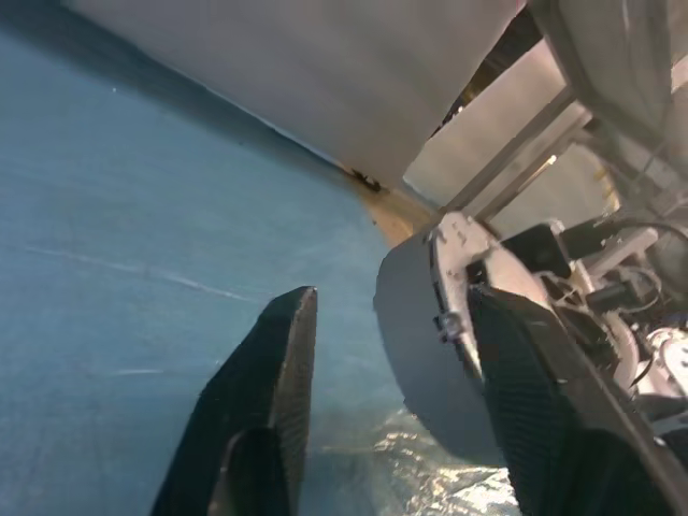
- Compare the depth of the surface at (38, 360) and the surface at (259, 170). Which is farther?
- The surface at (259, 170) lies farther out.
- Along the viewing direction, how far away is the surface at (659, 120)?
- Its depth is about 68.7 centimetres.
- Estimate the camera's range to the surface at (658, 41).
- 49.0 centimetres.
